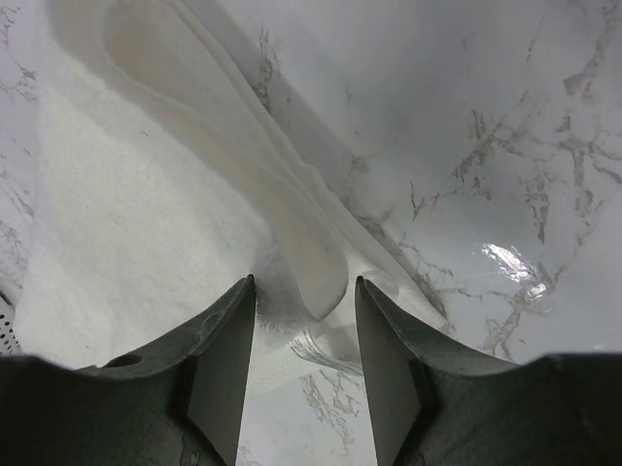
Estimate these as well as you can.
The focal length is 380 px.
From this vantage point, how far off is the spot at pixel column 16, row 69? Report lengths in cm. It's 25.4 cm away.
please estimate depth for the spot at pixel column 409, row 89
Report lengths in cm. Approximately 13.7 cm.
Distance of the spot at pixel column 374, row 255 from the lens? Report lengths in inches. That's 6.6 in.
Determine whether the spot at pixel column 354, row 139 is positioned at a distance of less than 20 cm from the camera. yes
